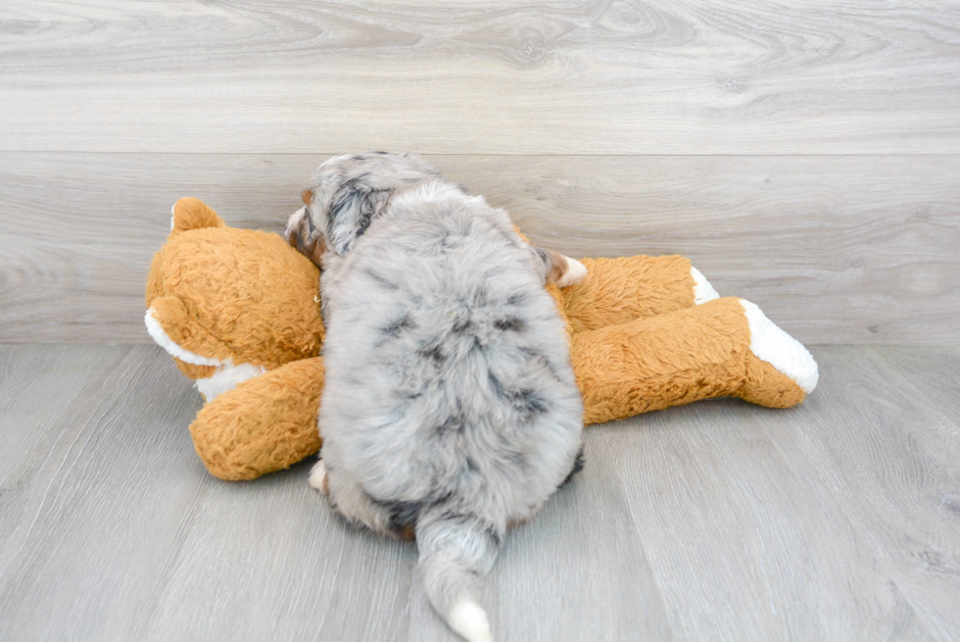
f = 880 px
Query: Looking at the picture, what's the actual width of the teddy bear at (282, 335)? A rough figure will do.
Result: 219 millimeters
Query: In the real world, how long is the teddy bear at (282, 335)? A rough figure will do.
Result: 500 millimeters
